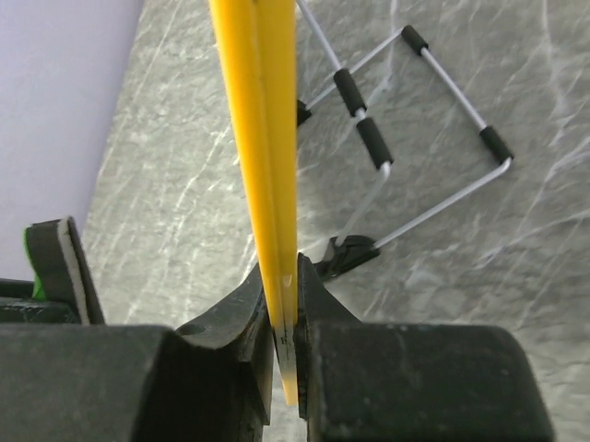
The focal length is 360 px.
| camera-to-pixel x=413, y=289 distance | 256 mm |
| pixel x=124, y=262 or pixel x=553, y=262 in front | pixel x=553, y=262 |
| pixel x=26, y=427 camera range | 28 mm |
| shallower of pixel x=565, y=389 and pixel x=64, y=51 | pixel x=565, y=389 |
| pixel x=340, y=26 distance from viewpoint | 342 mm |
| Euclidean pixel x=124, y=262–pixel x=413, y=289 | 386 mm |
